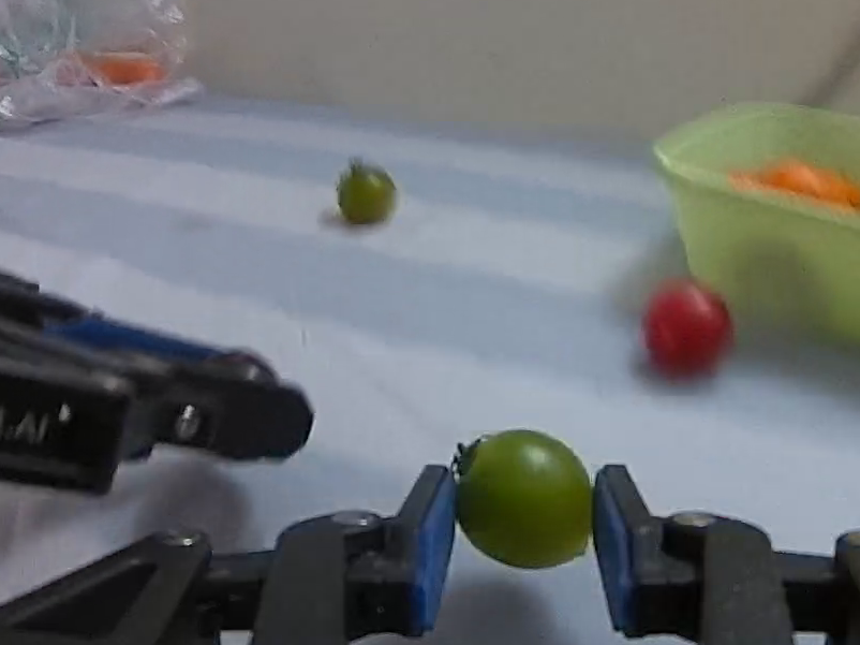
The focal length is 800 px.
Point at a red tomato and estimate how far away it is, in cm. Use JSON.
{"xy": [685, 325], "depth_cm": 25.1}
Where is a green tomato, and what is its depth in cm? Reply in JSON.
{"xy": [524, 489], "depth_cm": 13.4}
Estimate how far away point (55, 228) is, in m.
0.35
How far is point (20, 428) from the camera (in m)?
0.11
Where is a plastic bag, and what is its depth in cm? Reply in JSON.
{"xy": [77, 19], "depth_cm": 56.5}
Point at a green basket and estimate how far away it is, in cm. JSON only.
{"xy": [858, 277], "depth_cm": 25.8}
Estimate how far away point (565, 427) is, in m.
0.23
